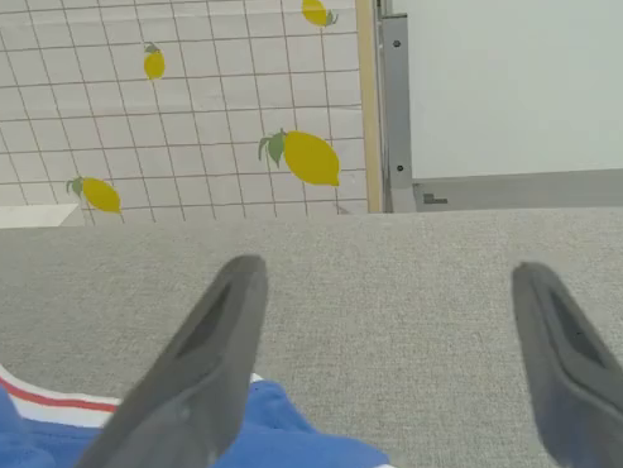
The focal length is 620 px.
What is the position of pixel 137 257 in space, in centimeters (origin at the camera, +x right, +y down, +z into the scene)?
(-11.0, 1.5, 40.8)

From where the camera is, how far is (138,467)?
75mm

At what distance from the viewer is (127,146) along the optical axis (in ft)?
3.158

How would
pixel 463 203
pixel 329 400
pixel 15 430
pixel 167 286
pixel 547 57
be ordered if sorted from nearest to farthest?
pixel 15 430 < pixel 329 400 < pixel 167 286 < pixel 547 57 < pixel 463 203

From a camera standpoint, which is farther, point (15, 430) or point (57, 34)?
point (57, 34)

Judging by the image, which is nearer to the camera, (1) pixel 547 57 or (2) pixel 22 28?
(2) pixel 22 28

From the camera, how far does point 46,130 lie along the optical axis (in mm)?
965

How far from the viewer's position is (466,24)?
3.211ft

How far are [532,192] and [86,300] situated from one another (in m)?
0.947

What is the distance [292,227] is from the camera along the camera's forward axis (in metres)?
0.427

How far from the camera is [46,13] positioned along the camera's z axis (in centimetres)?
87.5

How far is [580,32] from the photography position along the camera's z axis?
0.963 metres

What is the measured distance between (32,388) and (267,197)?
70.2 centimetres

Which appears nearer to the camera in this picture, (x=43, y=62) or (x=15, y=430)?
(x=15, y=430)

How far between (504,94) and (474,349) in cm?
83.5

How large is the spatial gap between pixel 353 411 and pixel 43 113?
84.2cm

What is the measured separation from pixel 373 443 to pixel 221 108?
29.04 inches

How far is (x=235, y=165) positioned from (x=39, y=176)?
1.021 ft

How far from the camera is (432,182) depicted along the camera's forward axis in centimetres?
115.0

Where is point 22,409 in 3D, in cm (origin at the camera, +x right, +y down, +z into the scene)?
(-11.7, 7.1, 26.4)

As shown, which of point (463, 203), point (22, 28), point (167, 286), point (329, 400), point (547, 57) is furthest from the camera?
point (463, 203)

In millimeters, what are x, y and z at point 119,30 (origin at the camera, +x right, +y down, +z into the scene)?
(-263, -281, 877)

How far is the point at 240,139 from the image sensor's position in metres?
0.938
